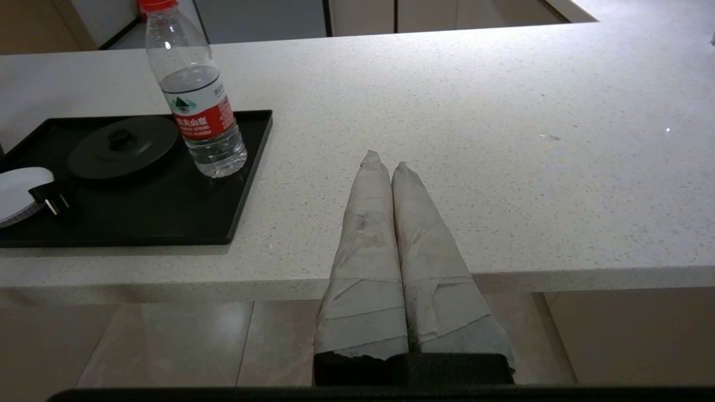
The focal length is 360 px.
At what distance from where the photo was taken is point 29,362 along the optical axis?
37.77 inches

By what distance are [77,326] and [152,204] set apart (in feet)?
3.339

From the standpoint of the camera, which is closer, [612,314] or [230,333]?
[612,314]

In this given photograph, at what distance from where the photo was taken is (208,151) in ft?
1.360

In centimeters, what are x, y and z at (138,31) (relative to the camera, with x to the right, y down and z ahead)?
(-197.8, -156.0, 316.0)

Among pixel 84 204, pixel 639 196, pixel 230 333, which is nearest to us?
pixel 639 196

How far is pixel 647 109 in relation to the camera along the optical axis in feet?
1.634

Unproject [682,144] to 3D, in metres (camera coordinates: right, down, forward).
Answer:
(0.406, -0.076, 0.440)

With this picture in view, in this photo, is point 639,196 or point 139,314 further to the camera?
point 139,314

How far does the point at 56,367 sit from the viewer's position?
103.3cm

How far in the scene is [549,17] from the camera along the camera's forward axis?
1000 mm

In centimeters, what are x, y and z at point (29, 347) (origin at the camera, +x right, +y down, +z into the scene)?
(-89.6, 38.5, 96.2)

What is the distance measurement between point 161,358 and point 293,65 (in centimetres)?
101.2

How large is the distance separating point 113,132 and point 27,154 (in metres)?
0.150

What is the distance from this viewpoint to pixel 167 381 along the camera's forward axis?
1083 mm

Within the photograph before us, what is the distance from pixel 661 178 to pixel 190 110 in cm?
53.0

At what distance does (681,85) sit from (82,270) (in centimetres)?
83.2

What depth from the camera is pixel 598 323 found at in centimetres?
89.3

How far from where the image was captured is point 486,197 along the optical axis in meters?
0.397

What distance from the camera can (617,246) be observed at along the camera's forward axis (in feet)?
1.128

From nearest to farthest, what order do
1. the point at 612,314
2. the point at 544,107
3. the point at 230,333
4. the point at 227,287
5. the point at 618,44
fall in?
1. the point at 227,287
2. the point at 544,107
3. the point at 618,44
4. the point at 612,314
5. the point at 230,333

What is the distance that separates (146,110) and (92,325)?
96.7 cm

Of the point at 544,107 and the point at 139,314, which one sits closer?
the point at 544,107
